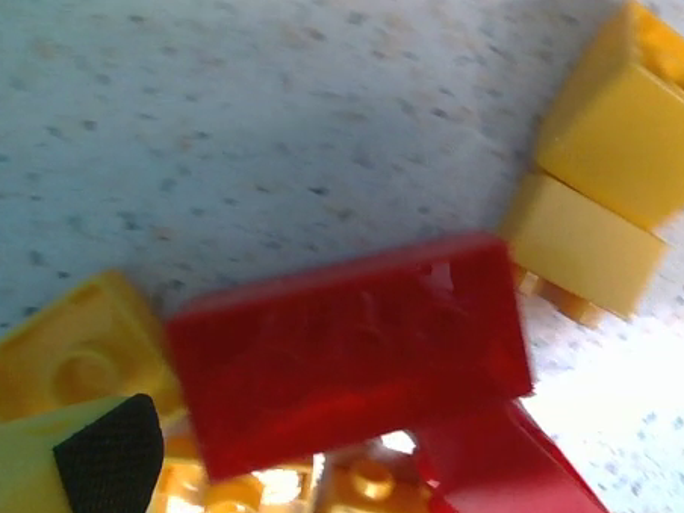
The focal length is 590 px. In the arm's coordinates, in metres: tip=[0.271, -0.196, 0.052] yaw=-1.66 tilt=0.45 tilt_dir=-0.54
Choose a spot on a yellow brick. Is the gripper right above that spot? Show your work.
Yellow brick: at (73, 359)
Going straight down, the gripper lands at: (416, 386)
Gap right in the picture ≈ -0.065 m
Gap up in the picture ≈ 0.005 m
Picture right, in the arm's axes = (cos(yaw), sin(yaw)) = (cos(-1.66), sin(-1.66)) = (-0.089, -0.996)
Picture up, in the arm's axes = (-sin(yaw), cos(yaw)) = (0.996, -0.089)
Move = gap right × picture right + gap up × picture up = -0.065 × (-0.089, -0.996) + 0.005 × (0.996, -0.089) = (0.011, 0.064) m
New position = tip + move = (0.271, -0.196) + (0.011, 0.064) = (0.282, -0.132) m
Length of the move = √(0.011² + 0.064²) = 0.065 m
Lined up (within 0.02 m)? 0.065 ≥ 0.02, so no
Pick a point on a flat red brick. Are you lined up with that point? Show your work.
Flat red brick: at (345, 351)
Going straight down, the gripper lands at: (416, 386)
Gap right in the picture ≈ -0.013 m
Gap up in the picture ≈ 0.008 m
Picture right, in the arm's axes = (cos(yaw), sin(yaw)) = (cos(-1.66), sin(-1.66)) = (-0.089, -0.996)
Picture up, in the arm's axes = (-sin(yaw), cos(yaw)) = (0.996, -0.089)
Move = gap right × picture right + gap up × picture up = -0.013 × (-0.089, -0.996) + 0.008 × (0.996, -0.089) = (0.009, 0.012) m
New position = tip + move = (0.271, -0.196) + (0.009, 0.012) = (0.280, -0.184) m
Length of the move = √(0.009² + 0.012²) = 0.015 m
Lined up (within 0.02 m)? 0.015 < 0.02, so yes
